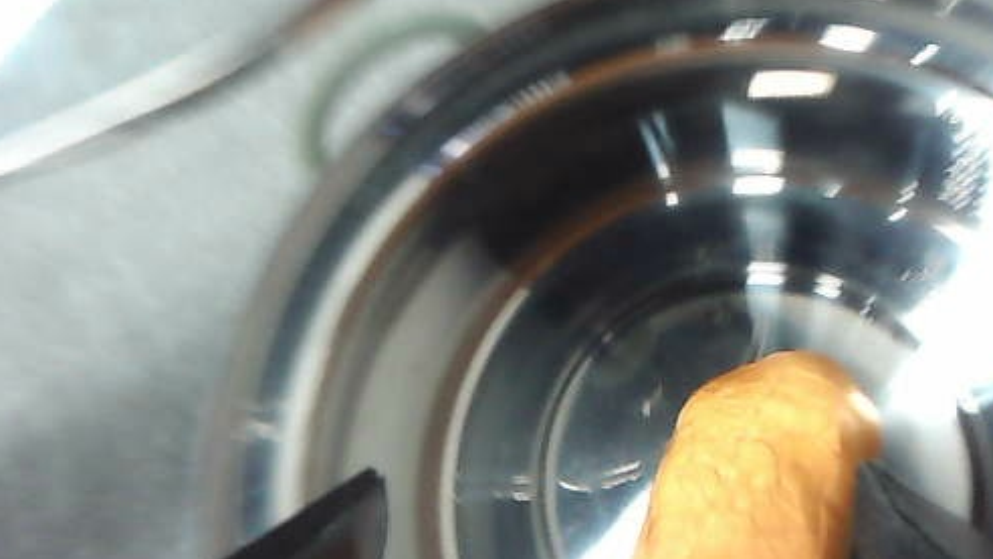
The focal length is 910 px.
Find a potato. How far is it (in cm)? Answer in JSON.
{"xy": [743, 547], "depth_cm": 20.9}
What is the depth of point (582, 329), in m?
0.303
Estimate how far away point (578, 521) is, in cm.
28.7
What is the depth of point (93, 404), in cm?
37.7
